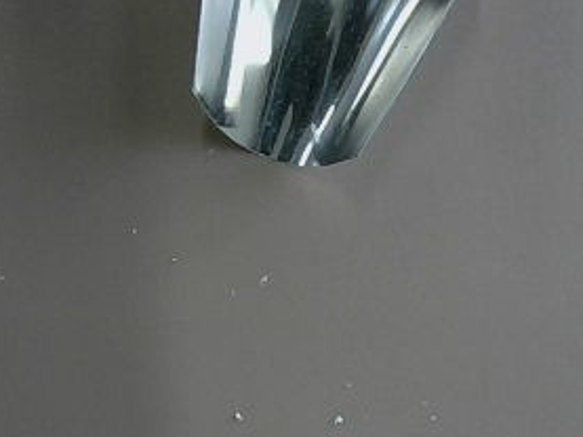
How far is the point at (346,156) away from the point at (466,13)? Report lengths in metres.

around 0.078 metres

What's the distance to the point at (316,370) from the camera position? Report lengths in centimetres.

around 38.4 centimetres

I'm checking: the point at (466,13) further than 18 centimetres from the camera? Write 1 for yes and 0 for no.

1

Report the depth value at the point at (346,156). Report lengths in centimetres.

around 36.4 centimetres

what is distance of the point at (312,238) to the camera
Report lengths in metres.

around 0.384 metres

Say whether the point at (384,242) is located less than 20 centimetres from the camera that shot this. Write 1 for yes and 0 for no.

0

